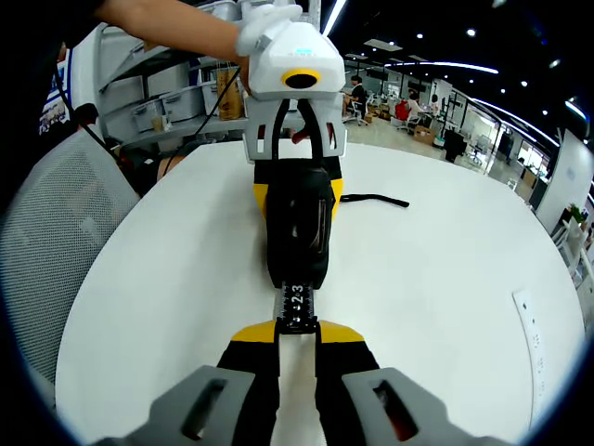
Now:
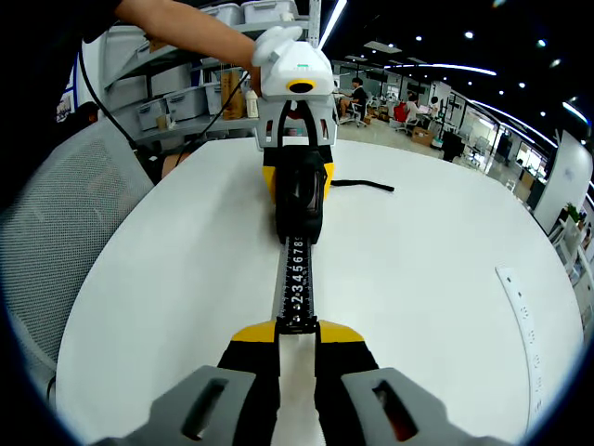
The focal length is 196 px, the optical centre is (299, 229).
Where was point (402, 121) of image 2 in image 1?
[403, 119]
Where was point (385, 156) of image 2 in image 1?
[394, 161]
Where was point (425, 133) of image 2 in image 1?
[427, 132]
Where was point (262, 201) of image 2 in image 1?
[256, 219]
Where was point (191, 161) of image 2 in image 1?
[182, 168]
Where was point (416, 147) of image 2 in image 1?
[417, 146]
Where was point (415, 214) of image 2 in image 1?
[431, 232]
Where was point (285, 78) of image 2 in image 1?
[279, 68]
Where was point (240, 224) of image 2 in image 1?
[231, 252]
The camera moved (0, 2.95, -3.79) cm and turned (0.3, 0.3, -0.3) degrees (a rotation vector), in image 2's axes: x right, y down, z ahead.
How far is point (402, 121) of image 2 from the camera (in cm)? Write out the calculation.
Same point in image 1: (403, 119)
Lens distortion: too large to triangulate
Estimated depth ≈ 394.4 cm
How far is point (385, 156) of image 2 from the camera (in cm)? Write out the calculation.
Same point in image 1: (394, 161)
Lens distortion: too large to triangulate
Estimated depth ≈ 42.9 cm
